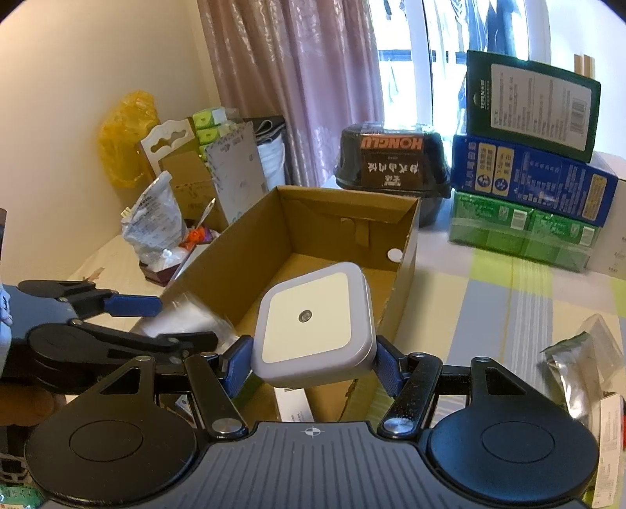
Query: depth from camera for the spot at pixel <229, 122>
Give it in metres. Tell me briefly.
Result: 1.21 meters.
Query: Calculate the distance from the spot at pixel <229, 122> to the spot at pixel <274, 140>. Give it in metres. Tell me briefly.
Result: Best guess: 0.26 meters.
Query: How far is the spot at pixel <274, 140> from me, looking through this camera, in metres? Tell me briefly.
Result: I'd estimate 1.37 meters.
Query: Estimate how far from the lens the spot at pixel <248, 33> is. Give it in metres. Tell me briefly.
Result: It's 1.23 meters away.
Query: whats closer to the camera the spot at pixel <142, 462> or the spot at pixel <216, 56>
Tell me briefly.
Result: the spot at pixel <142, 462>
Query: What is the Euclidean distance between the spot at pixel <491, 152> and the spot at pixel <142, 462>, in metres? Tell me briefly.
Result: I get 0.46 meters.
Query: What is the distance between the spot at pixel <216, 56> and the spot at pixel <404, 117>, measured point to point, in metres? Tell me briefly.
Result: About 1.19 meters, straight-line.
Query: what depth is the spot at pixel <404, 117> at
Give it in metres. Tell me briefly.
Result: I'd estimate 1.44 meters.
